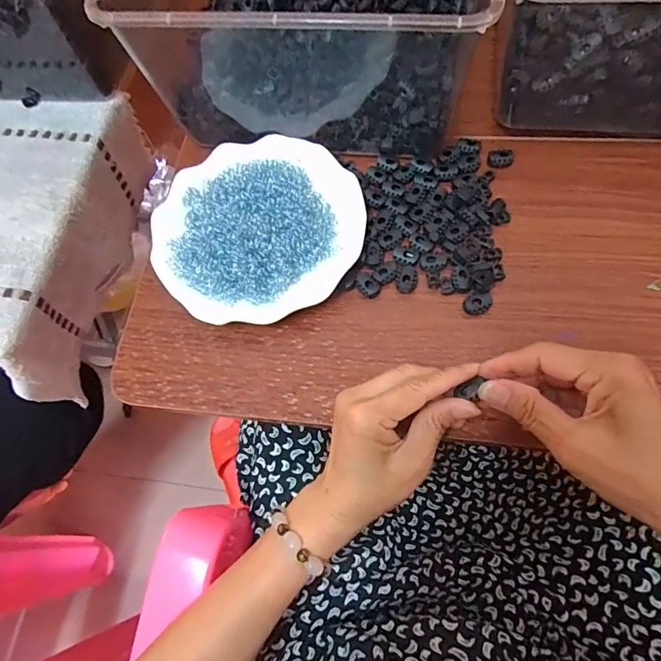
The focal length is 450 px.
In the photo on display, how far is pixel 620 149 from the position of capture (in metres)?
0.412

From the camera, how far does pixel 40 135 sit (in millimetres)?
526

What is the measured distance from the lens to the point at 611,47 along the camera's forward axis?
35.1 centimetres

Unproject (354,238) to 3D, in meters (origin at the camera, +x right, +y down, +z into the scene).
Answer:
(0.020, -0.078, 0.384)

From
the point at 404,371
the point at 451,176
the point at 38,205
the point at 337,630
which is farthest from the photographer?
the point at 38,205

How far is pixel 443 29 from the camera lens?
0.295m

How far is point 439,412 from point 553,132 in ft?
0.997

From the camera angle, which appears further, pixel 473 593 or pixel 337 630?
pixel 473 593

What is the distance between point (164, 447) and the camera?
0.930m

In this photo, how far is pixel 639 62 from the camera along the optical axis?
13.51 inches

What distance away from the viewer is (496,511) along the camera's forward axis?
48.3cm

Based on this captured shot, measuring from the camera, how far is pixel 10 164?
1.679ft

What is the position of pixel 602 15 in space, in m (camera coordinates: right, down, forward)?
(0.211, -0.245, 0.353)

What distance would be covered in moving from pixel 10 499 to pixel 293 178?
0.494 meters

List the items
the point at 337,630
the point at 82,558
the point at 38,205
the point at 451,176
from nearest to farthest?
1. the point at 337,630
2. the point at 451,176
3. the point at 38,205
4. the point at 82,558

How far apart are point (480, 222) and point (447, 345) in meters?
0.111

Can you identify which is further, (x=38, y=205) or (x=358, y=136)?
(x=38, y=205)

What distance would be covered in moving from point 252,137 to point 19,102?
332mm

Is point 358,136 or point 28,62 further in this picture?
point 28,62

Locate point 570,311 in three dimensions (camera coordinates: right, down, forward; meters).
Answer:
(0.192, -0.015, 0.364)

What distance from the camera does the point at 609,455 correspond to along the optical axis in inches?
9.22

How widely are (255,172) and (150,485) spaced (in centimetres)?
68.2

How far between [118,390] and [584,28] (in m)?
0.474
